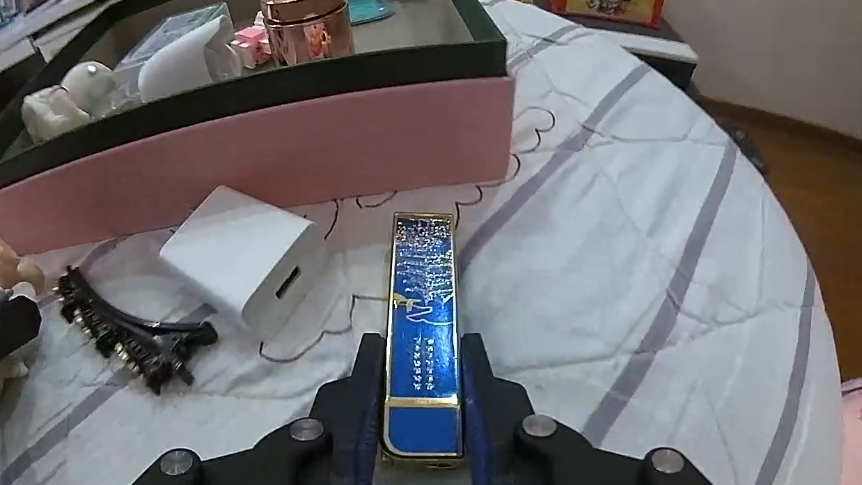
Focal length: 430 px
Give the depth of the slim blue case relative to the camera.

10.7 cm

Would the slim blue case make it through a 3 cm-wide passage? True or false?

True

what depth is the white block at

12.9 cm

